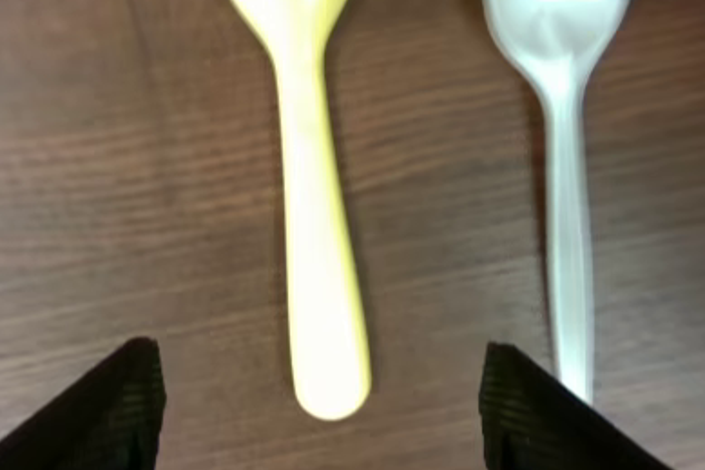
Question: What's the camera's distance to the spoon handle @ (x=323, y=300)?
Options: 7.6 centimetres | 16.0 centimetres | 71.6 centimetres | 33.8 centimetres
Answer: 16.0 centimetres

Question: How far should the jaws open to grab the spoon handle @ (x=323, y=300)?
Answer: 1.7 centimetres.

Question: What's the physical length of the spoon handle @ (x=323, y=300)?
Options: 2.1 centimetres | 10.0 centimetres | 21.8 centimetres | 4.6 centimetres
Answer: 10.0 centimetres

